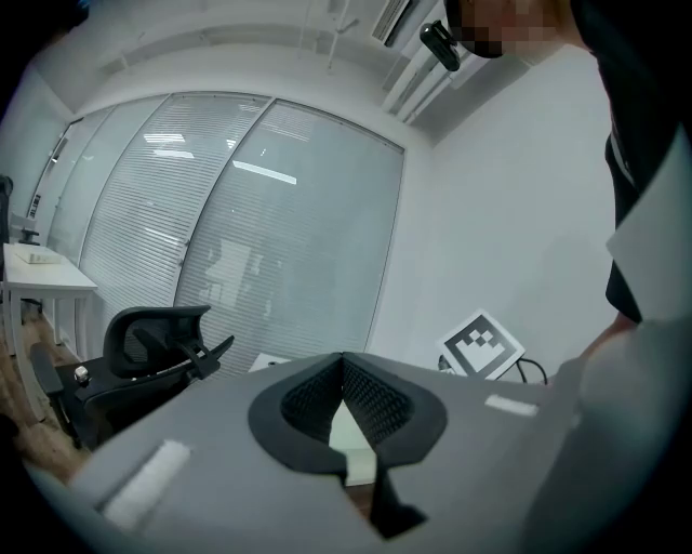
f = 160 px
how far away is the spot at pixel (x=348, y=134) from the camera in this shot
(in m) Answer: 0.963m.
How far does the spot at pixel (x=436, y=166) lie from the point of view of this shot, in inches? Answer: 44.7in.
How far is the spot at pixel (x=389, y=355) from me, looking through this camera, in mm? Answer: 904mm.
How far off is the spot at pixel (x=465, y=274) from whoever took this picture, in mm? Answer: 704mm.
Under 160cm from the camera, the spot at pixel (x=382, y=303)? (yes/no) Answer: Yes.
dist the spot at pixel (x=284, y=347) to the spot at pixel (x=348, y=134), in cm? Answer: 145.3cm.
